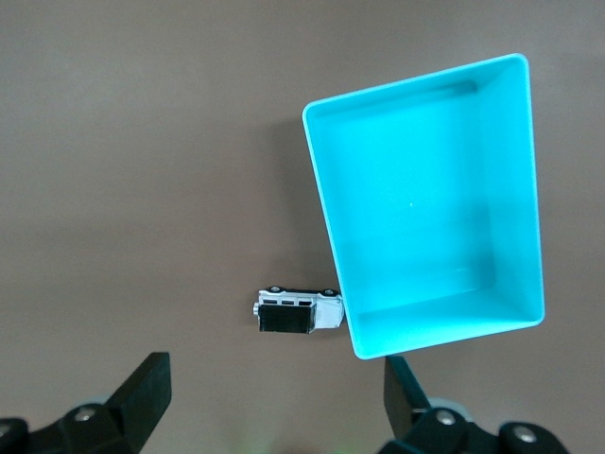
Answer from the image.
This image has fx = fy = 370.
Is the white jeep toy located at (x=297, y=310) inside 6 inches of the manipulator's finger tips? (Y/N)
N
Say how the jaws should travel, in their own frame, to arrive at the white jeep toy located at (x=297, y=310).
0.1 inches right, 3.8 inches down and 13.4 inches forward
